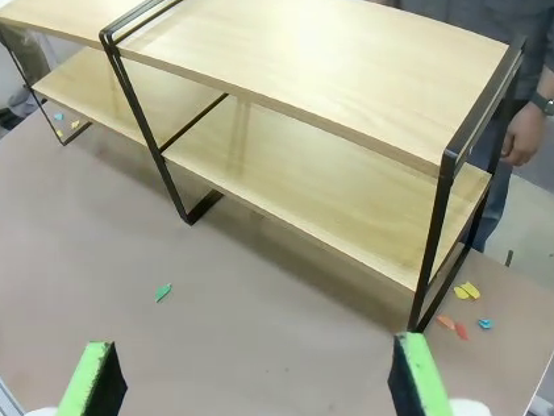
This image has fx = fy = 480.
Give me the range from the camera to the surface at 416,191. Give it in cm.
55.8 centimeters
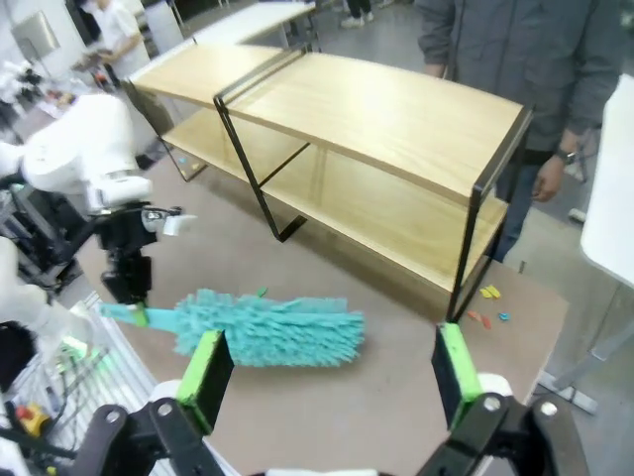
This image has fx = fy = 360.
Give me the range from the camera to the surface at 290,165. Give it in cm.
69.0 centimeters
